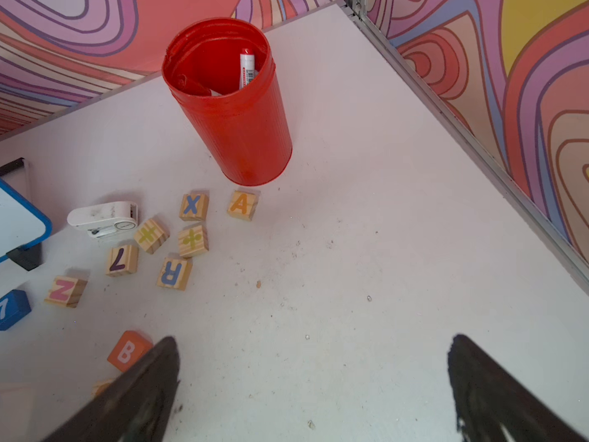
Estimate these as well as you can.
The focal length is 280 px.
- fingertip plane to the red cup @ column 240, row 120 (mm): 217
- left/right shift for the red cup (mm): left 79
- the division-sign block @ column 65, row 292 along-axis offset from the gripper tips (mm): 177
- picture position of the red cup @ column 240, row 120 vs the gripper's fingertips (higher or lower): higher
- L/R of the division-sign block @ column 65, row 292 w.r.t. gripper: left
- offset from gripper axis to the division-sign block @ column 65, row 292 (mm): left 294 / down 154
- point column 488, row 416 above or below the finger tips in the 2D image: below
